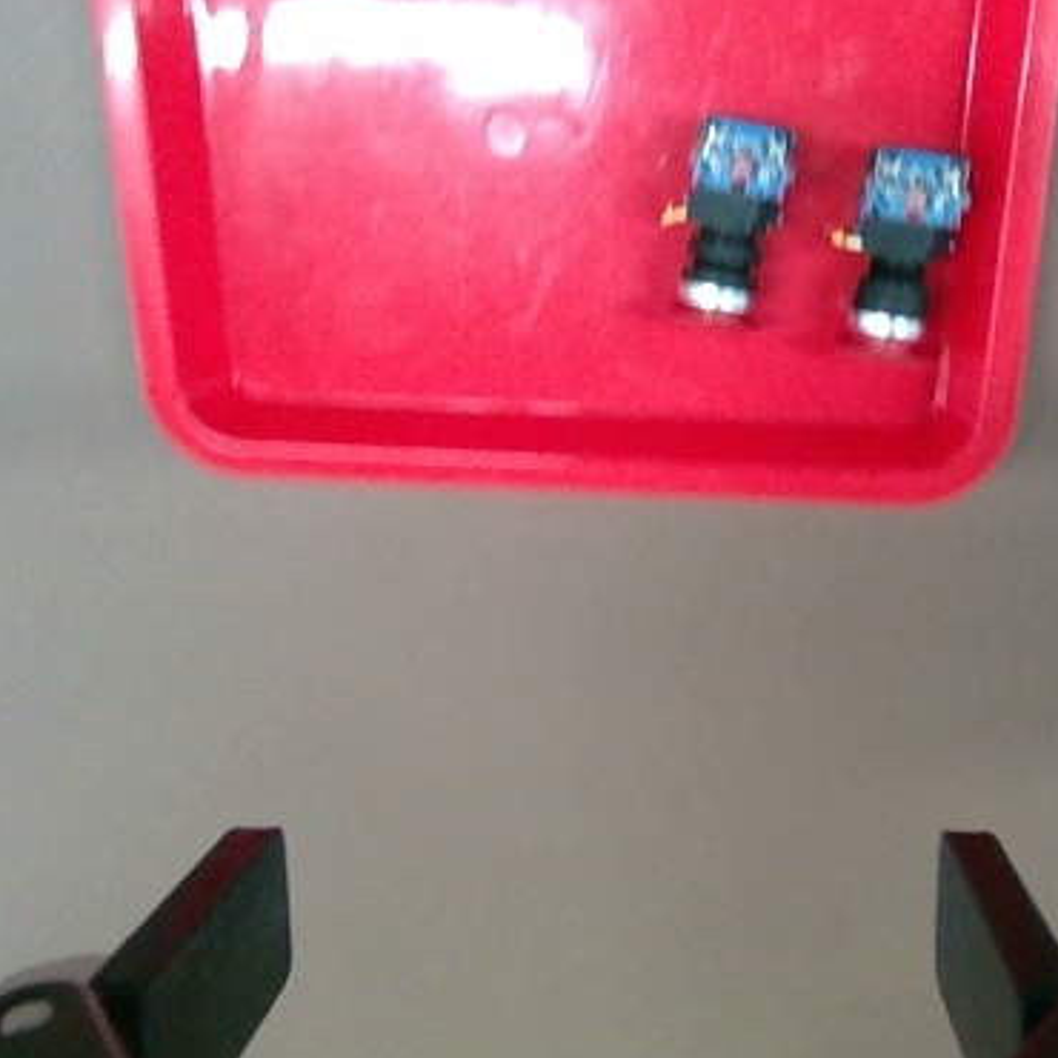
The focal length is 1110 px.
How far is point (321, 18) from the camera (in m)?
0.402
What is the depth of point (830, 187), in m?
0.418
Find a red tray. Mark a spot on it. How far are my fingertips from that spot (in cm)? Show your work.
Where the fingertips would meet: at (614, 900), depth: about 16.4 cm
Red tray: at (424, 27), depth: about 40.2 cm
Forward = object depth - fingertip depth = 40.2 - 16.4 = 23.8 cm
Right of the fingertips: about -8.4 cm
Down from the fingertips: about -22.8 cm
Straight-line distance = sqrt(forward^2 + right^2 + down^2) = sqrt(23.8^2 + (-8.4)^2 + (-22.8)^2) = 34.0 cm
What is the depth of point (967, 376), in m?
0.424
